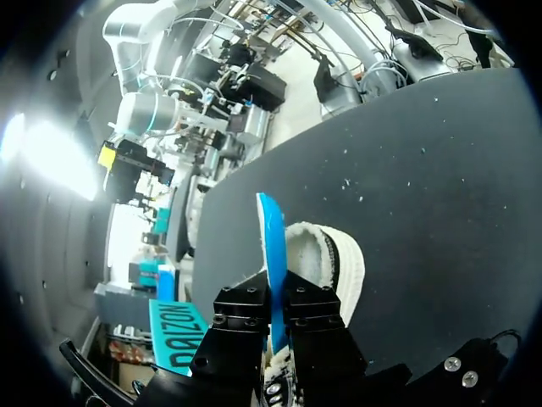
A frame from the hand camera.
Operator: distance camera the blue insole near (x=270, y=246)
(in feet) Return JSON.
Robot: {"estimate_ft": 0.3}
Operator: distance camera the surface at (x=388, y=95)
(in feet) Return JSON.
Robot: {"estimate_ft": 0.5}
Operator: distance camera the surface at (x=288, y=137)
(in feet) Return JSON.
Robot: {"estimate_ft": 5.2}
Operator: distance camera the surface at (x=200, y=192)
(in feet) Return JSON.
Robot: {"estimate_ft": 4.0}
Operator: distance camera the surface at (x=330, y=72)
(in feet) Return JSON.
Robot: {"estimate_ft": 2.5}
